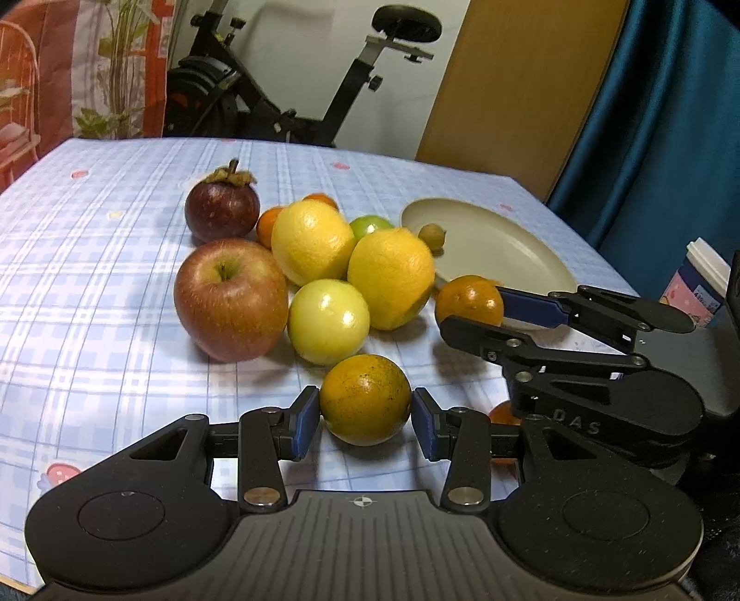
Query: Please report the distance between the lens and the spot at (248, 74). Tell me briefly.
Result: In camera coordinates, the spot at (248, 74) has a depth of 36.0 in.
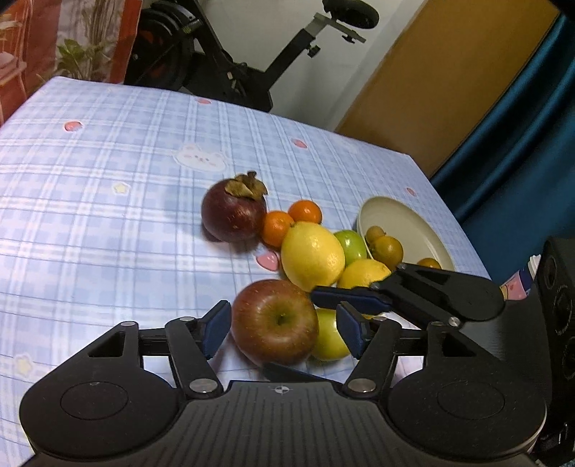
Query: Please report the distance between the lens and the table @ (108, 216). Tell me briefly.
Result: In camera coordinates, the table @ (108, 216) has a depth of 7.9 in.
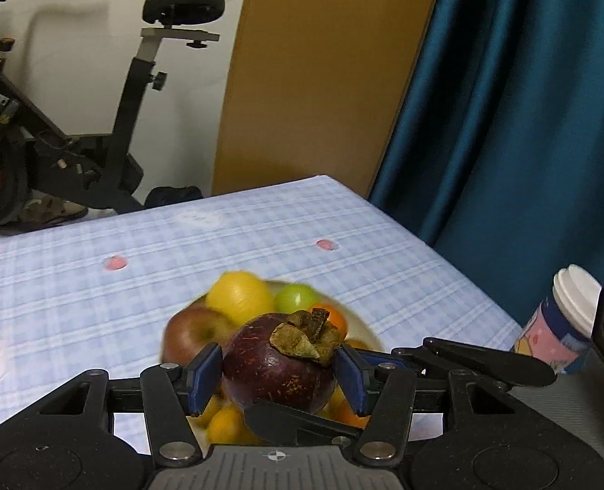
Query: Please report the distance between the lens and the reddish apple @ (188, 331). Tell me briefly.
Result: In camera coordinates, the reddish apple @ (188, 331) has a depth of 8.7 in.
